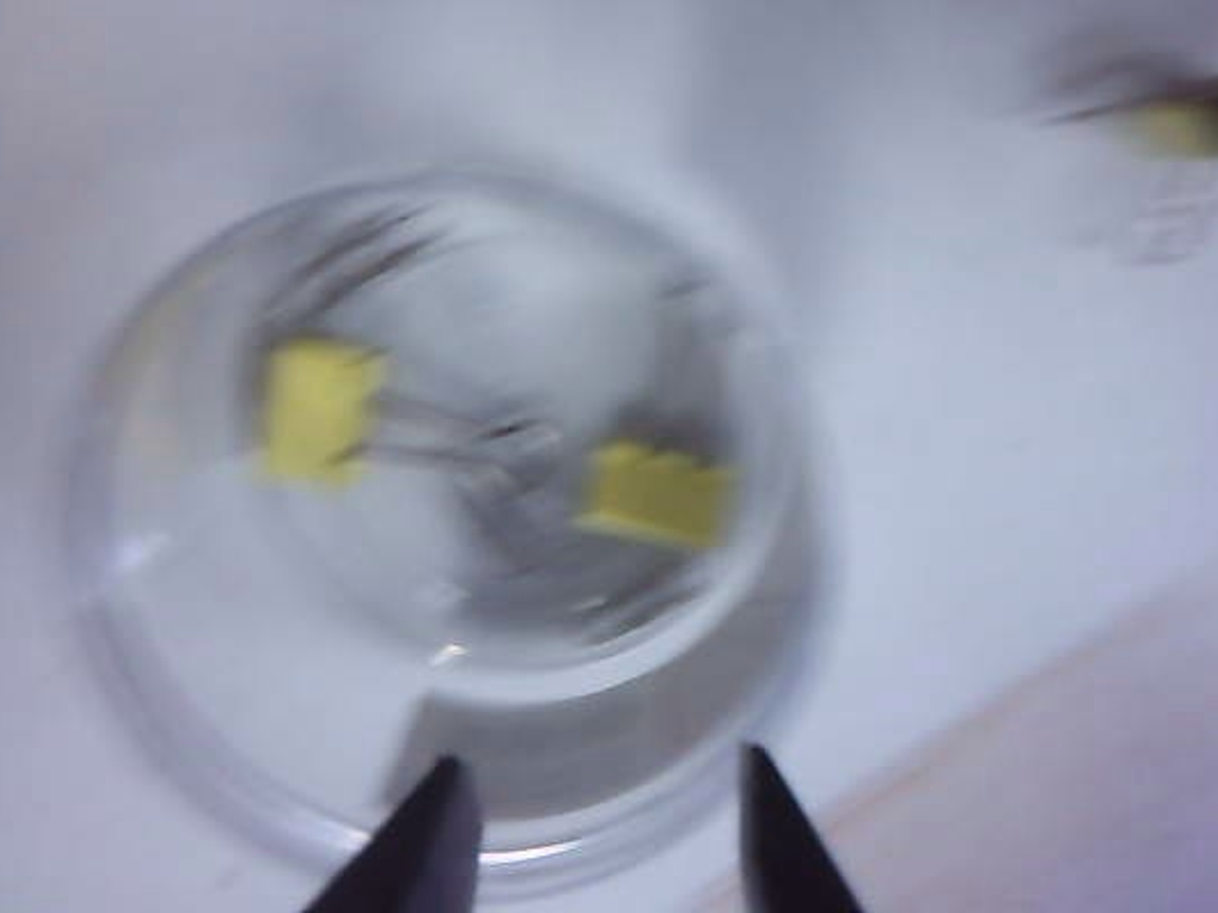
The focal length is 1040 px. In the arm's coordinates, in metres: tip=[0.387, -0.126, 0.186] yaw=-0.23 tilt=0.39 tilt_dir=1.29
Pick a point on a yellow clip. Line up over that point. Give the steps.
Yellow clip: pixel (317, 415)
Going straight down, the gripper lands at: (648, 511)
Offset right in the picture ~ -0.059 m
Offset up in the picture ~ 0.018 m
Picture right, in the arm's axes = (cos(yaw), sin(yaw)) = (cos(-0.23), sin(-0.23)) = (0.974, -0.228)
Picture up, in the arm's axes = (-sin(yaw), cos(yaw)) = (0.228, 0.974)
Move = offset right * picture right + offset up * picture up = -0.059 * (0.974, -0.228) + 0.018 * (0.228, 0.974) = (-0.053, 0.031) m
New position = tip + move = (0.387, -0.126) + (-0.053, 0.031) = (0.334, -0.095) m
Distance to move = sqrt((-0.053)**2 + 0.031**2) = 0.061 m
Already lined up (within 0.02 m)? 0.061 >= 0.02, so no
